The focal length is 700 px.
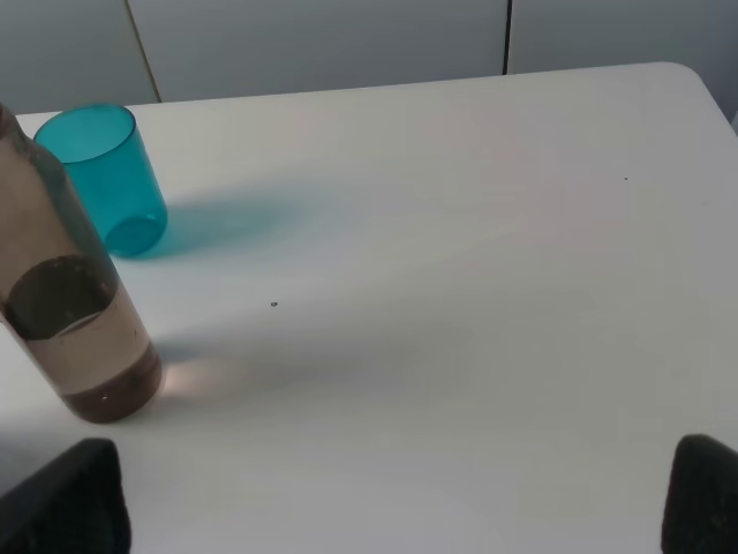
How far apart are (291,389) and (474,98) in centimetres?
35.1

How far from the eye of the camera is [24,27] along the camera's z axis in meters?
0.759

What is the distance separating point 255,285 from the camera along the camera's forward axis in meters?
0.524

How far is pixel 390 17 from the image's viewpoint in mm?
781

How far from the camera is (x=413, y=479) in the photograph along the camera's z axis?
16.54 inches

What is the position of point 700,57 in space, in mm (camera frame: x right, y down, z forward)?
(379, -255, 817)

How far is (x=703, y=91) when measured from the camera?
2.198 ft

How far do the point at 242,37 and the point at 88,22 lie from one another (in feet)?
0.535

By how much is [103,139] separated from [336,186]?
0.184 meters

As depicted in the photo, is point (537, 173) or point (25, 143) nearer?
point (25, 143)

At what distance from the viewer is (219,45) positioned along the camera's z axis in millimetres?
796

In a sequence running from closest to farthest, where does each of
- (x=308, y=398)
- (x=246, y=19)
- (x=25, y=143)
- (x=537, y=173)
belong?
(x=25, y=143), (x=308, y=398), (x=537, y=173), (x=246, y=19)

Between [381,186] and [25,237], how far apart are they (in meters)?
0.316

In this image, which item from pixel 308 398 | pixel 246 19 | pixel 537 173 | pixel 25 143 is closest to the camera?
pixel 25 143

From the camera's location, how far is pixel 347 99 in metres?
0.671

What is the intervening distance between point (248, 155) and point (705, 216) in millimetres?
380

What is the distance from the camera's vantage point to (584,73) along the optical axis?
697mm

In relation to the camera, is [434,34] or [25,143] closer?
[25,143]

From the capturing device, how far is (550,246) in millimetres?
542

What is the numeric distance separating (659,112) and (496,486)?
1.331ft

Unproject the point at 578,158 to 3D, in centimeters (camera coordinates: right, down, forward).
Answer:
(17.8, -10.4, 60.9)

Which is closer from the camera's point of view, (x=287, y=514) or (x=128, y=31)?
(x=287, y=514)

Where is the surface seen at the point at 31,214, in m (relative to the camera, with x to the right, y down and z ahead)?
(-0.158, -0.030, 0.329)
